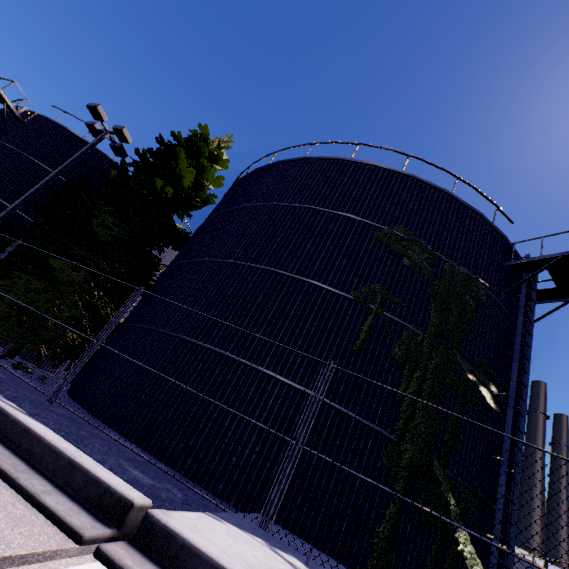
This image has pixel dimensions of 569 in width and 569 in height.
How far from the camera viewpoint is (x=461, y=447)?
8665mm

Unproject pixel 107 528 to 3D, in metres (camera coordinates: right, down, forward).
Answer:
(-1.32, 1.82, 2.28)

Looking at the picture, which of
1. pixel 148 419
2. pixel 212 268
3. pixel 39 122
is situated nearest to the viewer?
pixel 148 419

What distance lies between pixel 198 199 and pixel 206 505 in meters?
15.3

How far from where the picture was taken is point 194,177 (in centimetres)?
1766

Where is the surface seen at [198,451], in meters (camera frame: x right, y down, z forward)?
(-2.02, 3.91, 7.29)

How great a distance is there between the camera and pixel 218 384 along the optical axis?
8193 millimetres

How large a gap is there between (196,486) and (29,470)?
16.2ft

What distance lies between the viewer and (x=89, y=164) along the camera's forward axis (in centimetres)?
1951

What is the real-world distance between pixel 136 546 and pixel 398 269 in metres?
9.65

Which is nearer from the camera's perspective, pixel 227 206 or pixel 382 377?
pixel 382 377

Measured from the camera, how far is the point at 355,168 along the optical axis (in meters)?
12.8

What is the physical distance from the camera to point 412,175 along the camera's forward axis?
12.5 metres

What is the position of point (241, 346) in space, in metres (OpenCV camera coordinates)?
(-1.20, 1.72, 8.77)

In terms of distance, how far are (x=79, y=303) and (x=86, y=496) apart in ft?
39.7

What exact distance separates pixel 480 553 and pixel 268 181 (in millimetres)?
13840

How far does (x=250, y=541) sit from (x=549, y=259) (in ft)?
42.9

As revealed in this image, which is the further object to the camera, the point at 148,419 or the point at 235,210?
the point at 235,210

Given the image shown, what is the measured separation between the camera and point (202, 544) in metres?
2.32

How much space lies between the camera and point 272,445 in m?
7.35

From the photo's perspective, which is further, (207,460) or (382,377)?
(382,377)

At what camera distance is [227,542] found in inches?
114

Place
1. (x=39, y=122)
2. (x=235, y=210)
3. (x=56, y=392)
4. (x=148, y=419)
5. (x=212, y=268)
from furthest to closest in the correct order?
1. (x=39, y=122)
2. (x=235, y=210)
3. (x=212, y=268)
4. (x=148, y=419)
5. (x=56, y=392)
